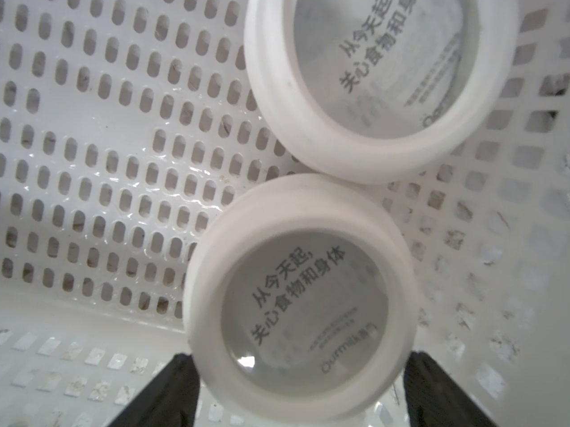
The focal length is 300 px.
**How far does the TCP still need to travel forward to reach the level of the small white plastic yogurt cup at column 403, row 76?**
1.7cm along the approach axis.

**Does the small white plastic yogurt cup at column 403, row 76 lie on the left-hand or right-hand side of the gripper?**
Easy: right.

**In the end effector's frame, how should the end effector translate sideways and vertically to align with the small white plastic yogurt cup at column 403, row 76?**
It's 2.4cm right and 8.0cm up in the gripper's frame.

